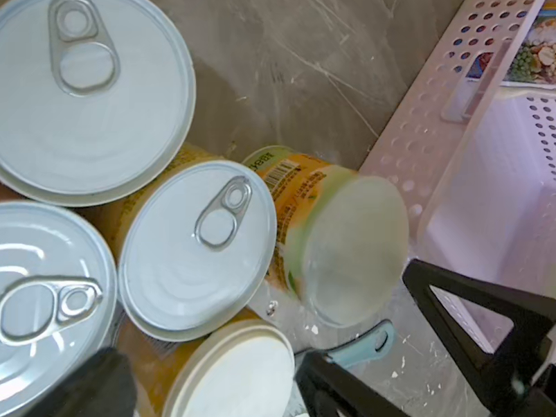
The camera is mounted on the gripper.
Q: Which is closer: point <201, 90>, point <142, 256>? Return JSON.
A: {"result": "point <142, 256>"}
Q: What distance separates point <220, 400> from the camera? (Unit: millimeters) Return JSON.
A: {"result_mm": 225}
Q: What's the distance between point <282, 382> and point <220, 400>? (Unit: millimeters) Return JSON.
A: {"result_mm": 35}
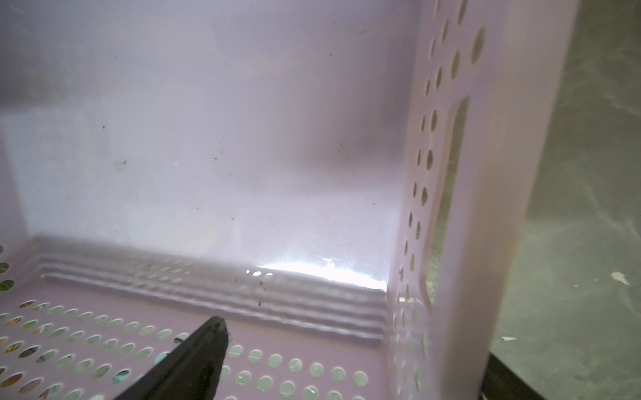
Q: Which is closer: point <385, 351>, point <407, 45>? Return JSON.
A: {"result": "point <407, 45>"}
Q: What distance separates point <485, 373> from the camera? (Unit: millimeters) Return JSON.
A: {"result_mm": 66}
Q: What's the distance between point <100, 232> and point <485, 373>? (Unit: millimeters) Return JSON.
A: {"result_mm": 266}
